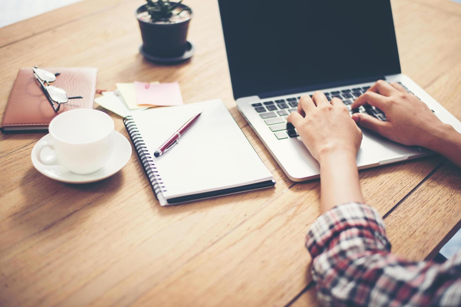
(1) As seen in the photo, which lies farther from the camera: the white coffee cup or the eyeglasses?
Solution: eyeglasses
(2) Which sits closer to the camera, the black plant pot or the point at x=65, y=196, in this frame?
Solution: point at x=65, y=196
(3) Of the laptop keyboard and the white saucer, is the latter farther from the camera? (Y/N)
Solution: N
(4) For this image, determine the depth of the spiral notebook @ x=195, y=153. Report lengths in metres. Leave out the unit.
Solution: 0.677
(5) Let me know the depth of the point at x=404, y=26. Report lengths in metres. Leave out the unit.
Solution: 1.126
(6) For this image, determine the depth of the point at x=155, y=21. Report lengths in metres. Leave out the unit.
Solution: 0.849
